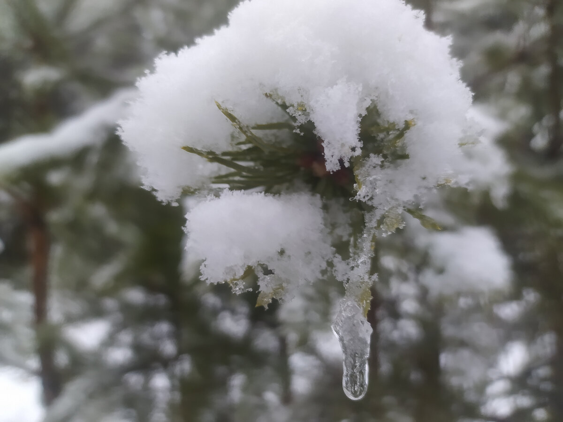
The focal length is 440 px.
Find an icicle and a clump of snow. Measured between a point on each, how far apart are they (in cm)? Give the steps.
Icicle: at (355, 317), depth ≈ 10.9 cm
Clump of snow: at (259, 236), depth ≈ 10.1 cm
Difference in the image plane ≈ 3.1 cm
Depth difference = 10.9 − 10.1 = 0.8 cm
Total distance = √(difference in the image plane² + depth difference²) = √(3.1² + 0.8²) = 3.2 cm
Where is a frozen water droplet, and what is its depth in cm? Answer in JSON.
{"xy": [353, 348], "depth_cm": 11.6}
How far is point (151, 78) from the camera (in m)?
0.116
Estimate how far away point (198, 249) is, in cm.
10.0
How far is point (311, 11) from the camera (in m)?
0.111
